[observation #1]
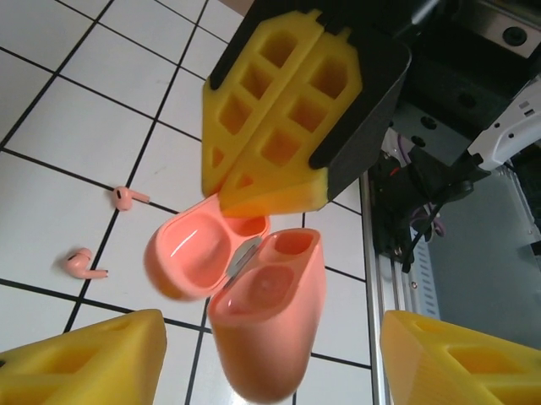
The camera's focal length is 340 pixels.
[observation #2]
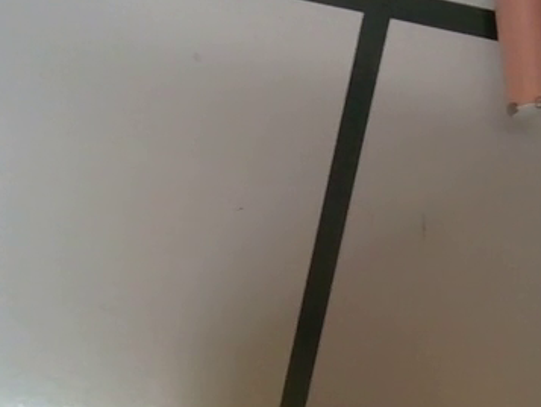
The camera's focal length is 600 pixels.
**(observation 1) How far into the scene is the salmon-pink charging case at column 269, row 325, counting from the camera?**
7 centimeters

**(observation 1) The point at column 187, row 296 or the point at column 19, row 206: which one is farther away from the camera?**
the point at column 19, row 206

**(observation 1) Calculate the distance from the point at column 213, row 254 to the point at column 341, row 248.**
35 centimeters

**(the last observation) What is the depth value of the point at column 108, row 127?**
9 centimeters

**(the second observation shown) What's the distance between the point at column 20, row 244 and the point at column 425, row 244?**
6 centimeters

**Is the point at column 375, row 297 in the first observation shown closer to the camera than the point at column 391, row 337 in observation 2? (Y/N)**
N

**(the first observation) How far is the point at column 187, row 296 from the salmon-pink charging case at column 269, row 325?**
2 centimeters

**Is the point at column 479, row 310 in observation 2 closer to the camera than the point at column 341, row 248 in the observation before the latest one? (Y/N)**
Y

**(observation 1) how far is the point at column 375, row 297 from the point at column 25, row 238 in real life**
36 centimeters

